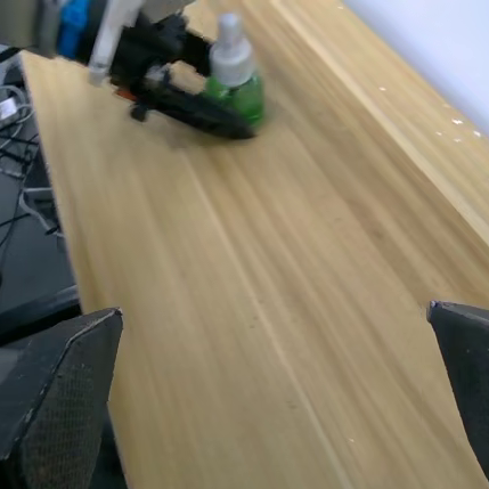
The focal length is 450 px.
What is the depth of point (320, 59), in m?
0.393
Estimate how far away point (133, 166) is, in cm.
35.8
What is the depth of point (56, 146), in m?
0.382
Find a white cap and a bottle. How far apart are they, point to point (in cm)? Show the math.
White cap: at (230, 57), depth: about 32.1 cm
Bottle: at (235, 82), depth: about 33.2 cm
Offset across the image: about 1.4 cm
Depth offset = 33.2 - 32.1 = 1.1 cm
Straight-line distance = sqrt(offset across the image^2 + depth offset^2) = sqrt(1.4^2 + 1.1^2) = 1.8 cm
